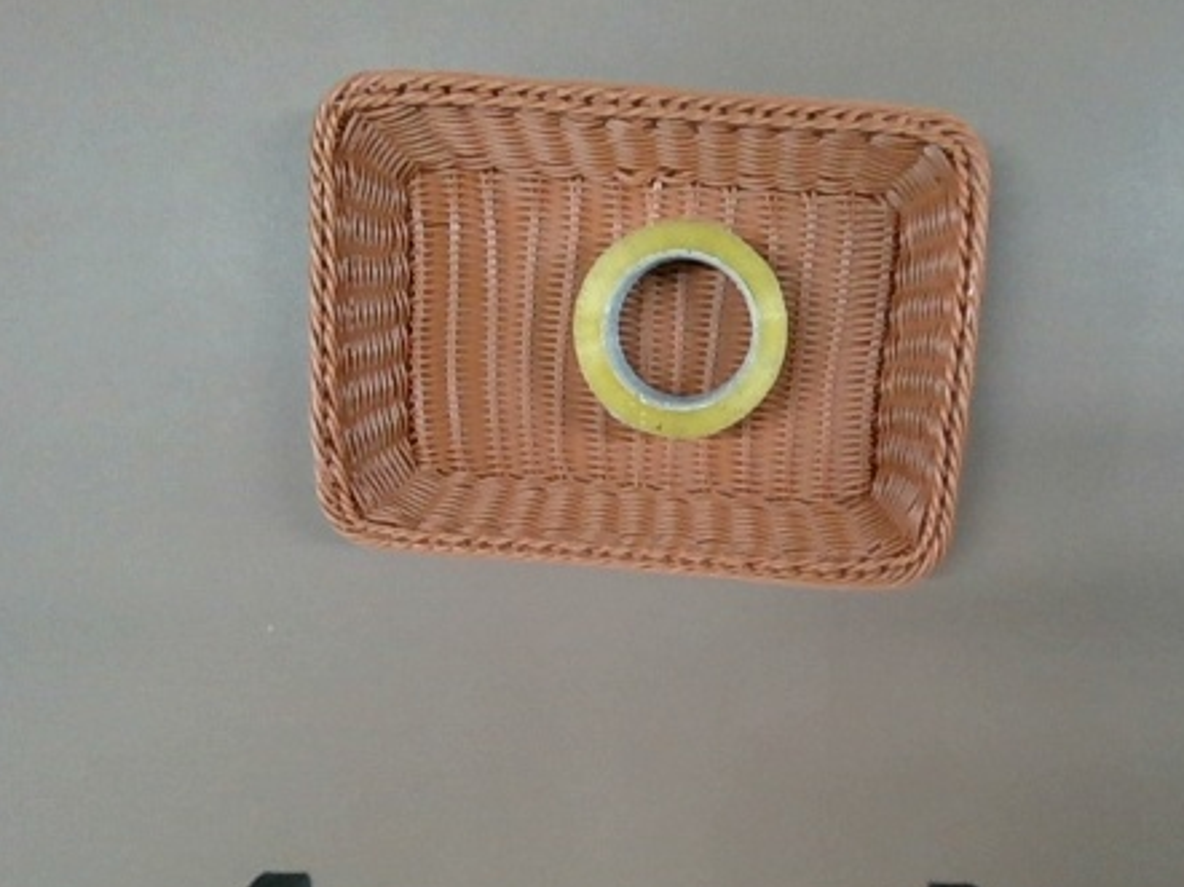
Query: Quick check: width of the brown basket? I need it in meters. Number only.
Result: 0.242
Query: How long is the brown basket physically? I need it in meters. Number only.
Result: 0.344
Query: Depth reading at the brown basket? I need it in meters. Number only.
Result: 0.584
